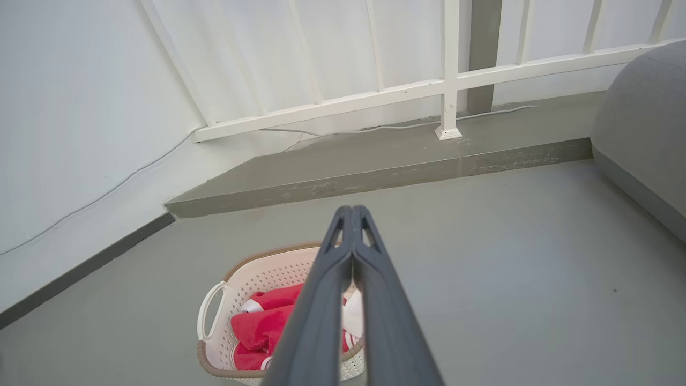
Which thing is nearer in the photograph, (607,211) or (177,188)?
(607,211)

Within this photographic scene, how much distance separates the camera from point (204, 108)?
2.927ft

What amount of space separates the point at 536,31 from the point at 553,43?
7.0cm

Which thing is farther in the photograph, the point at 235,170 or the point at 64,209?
the point at 235,170

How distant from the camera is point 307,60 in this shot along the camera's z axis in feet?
2.573

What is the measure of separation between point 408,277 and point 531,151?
1.778ft

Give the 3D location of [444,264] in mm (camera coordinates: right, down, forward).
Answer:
(231, 164, 596)

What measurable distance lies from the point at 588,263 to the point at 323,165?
74.2cm

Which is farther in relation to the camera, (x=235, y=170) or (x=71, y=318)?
(x=235, y=170)

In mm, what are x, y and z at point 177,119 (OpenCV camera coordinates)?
(-562, -248, 888)

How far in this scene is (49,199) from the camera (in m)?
0.737

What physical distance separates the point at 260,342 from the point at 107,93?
2.719ft

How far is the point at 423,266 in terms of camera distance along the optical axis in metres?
0.604

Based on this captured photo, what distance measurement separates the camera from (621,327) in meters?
0.418

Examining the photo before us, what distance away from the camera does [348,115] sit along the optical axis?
1106 mm

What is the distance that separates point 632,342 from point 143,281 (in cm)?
113.3

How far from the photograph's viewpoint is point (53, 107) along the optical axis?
67.6 cm

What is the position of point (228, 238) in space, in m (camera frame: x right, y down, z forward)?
(-0.365, 0.150, 0.841)

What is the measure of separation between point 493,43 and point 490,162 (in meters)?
0.454

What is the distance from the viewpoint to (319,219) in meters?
0.817

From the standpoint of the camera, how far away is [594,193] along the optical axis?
0.652 metres
